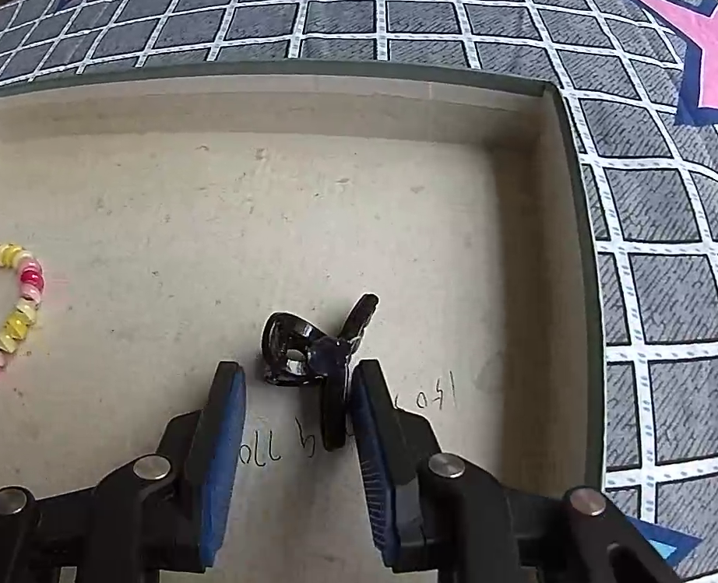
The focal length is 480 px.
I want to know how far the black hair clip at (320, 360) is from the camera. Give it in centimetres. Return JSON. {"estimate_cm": 12.0}
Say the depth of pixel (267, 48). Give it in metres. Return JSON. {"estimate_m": 0.210}
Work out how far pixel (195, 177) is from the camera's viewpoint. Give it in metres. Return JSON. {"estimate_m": 0.169}
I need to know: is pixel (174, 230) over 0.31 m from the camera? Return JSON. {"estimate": false}
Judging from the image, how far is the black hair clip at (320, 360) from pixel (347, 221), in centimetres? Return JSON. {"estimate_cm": 5.6}
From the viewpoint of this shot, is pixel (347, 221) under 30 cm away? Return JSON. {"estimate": true}
